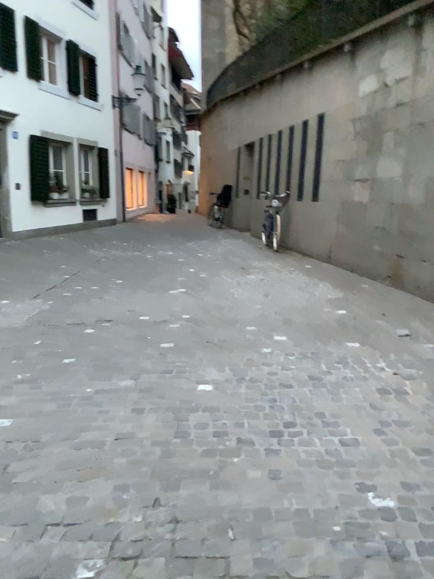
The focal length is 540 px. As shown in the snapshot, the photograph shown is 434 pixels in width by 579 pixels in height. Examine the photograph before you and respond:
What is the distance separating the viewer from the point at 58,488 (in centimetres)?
236

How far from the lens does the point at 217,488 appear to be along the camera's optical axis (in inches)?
91.2

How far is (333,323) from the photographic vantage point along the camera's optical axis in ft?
15.4

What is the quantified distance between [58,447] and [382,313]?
3.24 m

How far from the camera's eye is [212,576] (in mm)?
1814

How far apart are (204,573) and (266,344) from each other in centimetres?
251

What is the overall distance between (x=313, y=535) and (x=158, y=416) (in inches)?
49.4

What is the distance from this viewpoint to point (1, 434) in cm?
290

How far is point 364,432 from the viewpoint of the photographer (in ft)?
9.12

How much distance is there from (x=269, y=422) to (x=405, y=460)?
730mm

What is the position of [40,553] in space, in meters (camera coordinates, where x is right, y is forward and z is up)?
(-0.63, 1.95, -0.95)

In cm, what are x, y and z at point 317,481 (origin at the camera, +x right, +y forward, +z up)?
(43, 235, -82)

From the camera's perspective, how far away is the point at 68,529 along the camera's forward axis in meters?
2.07

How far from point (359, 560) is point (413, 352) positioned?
2.29 meters

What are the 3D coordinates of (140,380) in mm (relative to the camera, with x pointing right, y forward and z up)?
(-507, 3596, -605)

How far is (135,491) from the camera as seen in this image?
232 cm

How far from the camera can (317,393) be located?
329 centimetres
